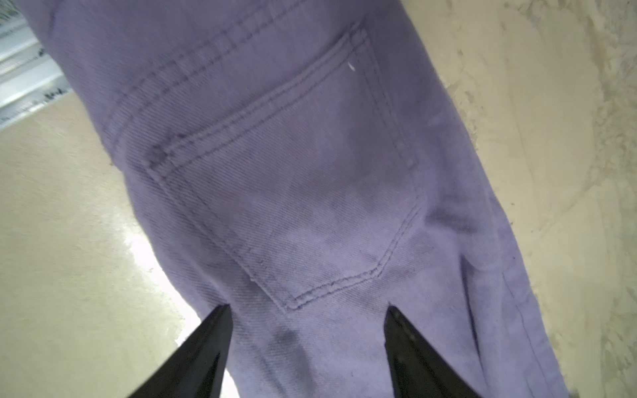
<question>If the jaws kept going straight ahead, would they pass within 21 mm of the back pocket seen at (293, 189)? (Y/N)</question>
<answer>N.</answer>
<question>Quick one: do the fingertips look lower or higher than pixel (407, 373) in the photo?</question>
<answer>Higher.</answer>
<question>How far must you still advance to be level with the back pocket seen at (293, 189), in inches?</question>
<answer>1.7 in.</answer>
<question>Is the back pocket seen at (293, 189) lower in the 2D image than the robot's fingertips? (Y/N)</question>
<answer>N.</answer>
